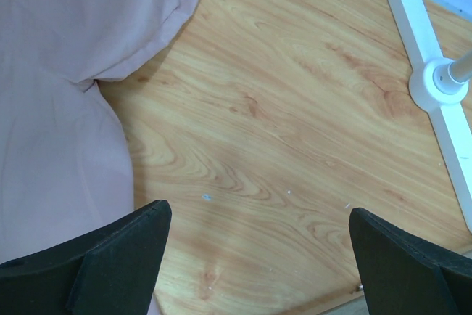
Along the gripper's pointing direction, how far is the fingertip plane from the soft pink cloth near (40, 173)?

approximately 6.0cm

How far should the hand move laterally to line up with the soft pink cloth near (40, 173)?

16.0cm left

